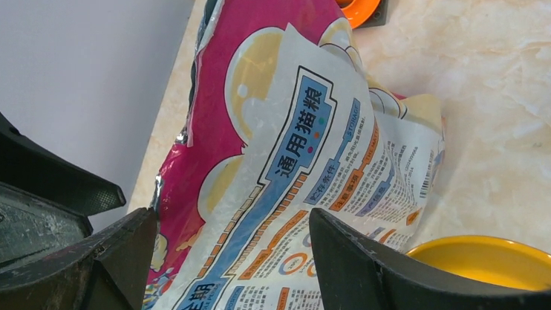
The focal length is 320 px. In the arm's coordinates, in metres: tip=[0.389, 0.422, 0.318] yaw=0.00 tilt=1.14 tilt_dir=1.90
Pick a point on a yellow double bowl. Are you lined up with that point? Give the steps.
Yellow double bowl: pixel (491, 259)
Where the gripper would land if lowered vertically: (279, 213)
Gap right in the picture: about 0.107 m
Gap up in the picture: about -0.041 m
Picture right, in the arm's axes = (cos(yaw), sin(yaw)) = (cos(0.00), sin(0.00)) = (1.000, 0.000)
Picture up, in the arm's axes = (-sin(yaw), cos(yaw)) = (0.000, 1.000)
Move = gap right * picture right + gap up * picture up = 0.107 * (1.000, 0.000) + (-0.041) * (0.000, 1.000) = (0.107, -0.041) m
Goal = tip + move = (0.389, 0.422) + (0.107, -0.041) = (0.496, 0.381) m
Distance to move = sqrt(0.107^2 + (-0.041)^2) = 0.115 m
Lined up (within 0.02 m)? 0.115 >= 0.02, so no
